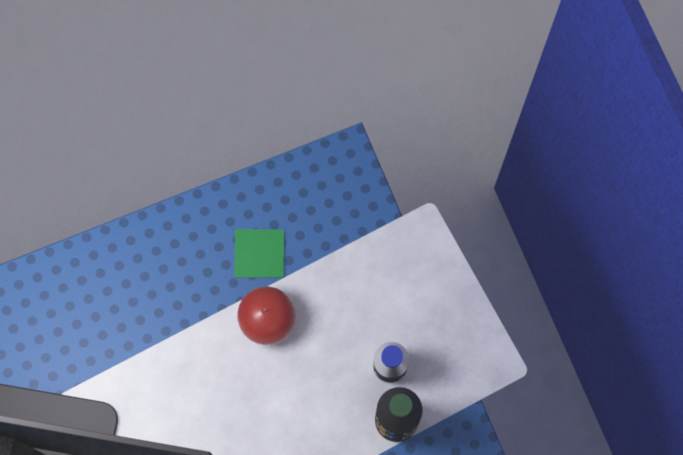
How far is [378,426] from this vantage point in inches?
89.76

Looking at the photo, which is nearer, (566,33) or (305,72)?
(566,33)

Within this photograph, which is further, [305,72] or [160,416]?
[305,72]

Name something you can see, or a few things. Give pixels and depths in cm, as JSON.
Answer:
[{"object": "tile", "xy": [259, 254], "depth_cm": 239.0}]

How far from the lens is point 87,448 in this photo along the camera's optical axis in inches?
79.55

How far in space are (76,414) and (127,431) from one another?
7.7cm

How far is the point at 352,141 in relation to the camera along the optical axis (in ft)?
7.981

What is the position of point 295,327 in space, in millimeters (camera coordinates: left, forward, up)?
(67, 2369, -145)

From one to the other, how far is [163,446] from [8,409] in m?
0.565

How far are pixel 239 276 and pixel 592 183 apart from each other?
1.881ft

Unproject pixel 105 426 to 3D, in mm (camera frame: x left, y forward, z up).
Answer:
(336, 2326, -285)

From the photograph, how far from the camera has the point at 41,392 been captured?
92.03 inches

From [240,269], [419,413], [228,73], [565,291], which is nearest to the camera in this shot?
[419,413]

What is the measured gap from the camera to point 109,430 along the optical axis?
91.55 inches

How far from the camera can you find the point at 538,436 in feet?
10.537

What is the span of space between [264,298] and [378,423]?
238 mm

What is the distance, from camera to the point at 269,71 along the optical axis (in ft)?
11.101

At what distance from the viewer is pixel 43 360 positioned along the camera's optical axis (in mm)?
2359
